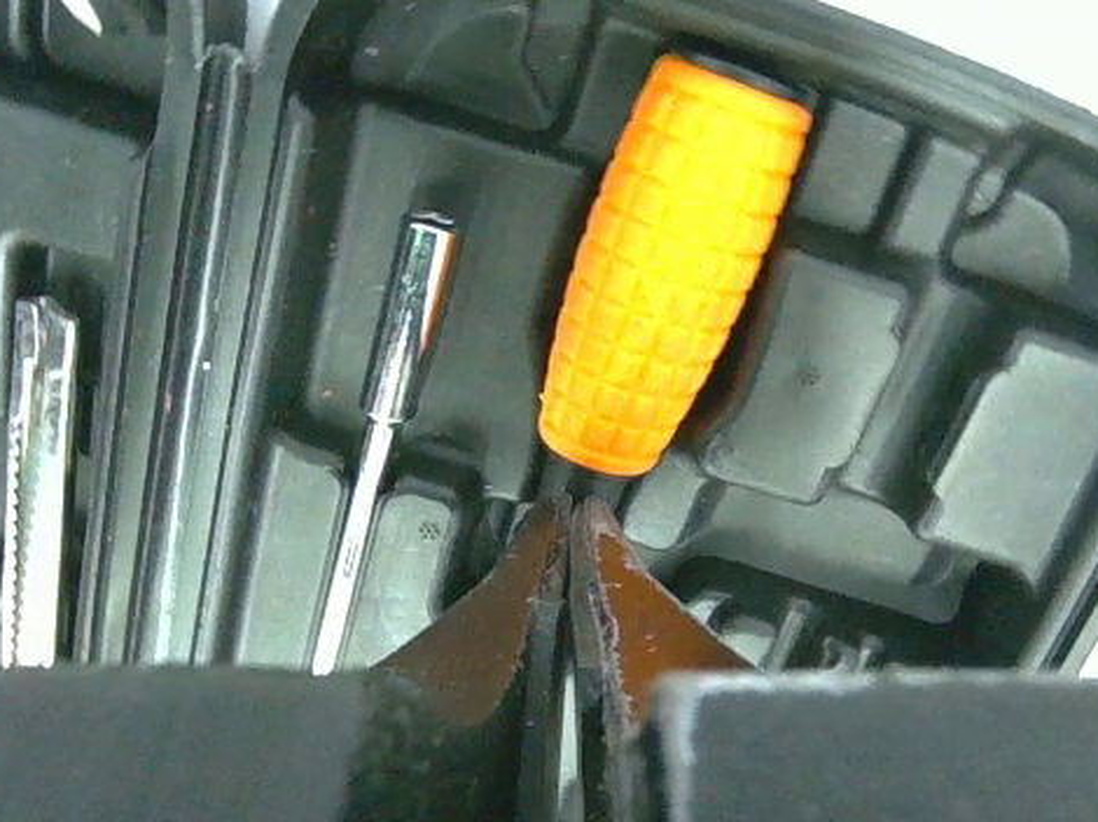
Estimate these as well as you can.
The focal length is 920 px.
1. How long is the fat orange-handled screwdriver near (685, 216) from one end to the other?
About 5.7 cm.
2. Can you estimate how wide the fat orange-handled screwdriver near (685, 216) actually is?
About 2.4 cm.
